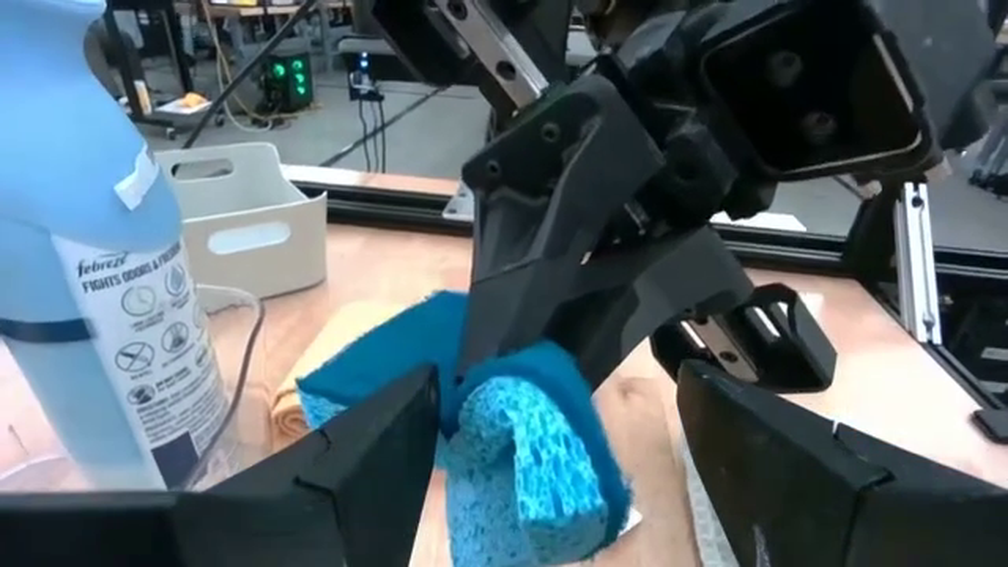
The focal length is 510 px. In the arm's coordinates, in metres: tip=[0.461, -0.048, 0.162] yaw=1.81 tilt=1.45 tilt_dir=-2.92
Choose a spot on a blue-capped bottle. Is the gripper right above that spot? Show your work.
Blue-capped bottle: at (95, 300)
Going straight down, the gripper lands at: (555, 378)
Gap right in the picture ≈ -0.140 m
Gap up in the picture ≈ 0.053 m
Picture right, in the arm's axes = (cos(yaw), sin(yaw)) = (cos(1.81), sin(1.81)) = (-0.237, 0.972)
Picture up, in the arm's axes = (-sin(yaw), cos(yaw)) = (-0.972, -0.237)
Move = gap right · picture right + gap up · picture up = -0.140 · (-0.237, 0.972) + 0.053 · (-0.972, -0.237) = (-0.018, -0.149) m
Target = tip + move = (0.461, -0.048) + (-0.018, -0.149) = (0.443, -0.197) m
Distance to move = √((-0.018)² + (-0.149)²) = 0.150 m
Lined up (within 0.02 m)? 0.150 ≥ 0.02, so no
